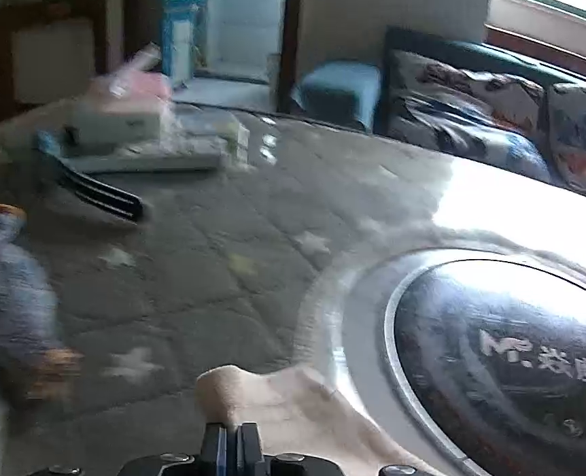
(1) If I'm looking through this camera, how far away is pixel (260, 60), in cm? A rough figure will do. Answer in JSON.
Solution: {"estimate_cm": 412}
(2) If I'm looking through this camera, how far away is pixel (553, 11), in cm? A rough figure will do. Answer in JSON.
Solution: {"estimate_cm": 226}
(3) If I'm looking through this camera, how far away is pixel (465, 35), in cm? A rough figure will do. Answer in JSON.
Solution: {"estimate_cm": 194}
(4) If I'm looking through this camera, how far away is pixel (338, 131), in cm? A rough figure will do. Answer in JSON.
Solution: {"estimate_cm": 60}
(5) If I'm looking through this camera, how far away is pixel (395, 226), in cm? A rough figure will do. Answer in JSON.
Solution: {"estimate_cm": 40}
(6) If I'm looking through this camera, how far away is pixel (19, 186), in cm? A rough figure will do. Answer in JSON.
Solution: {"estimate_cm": 39}
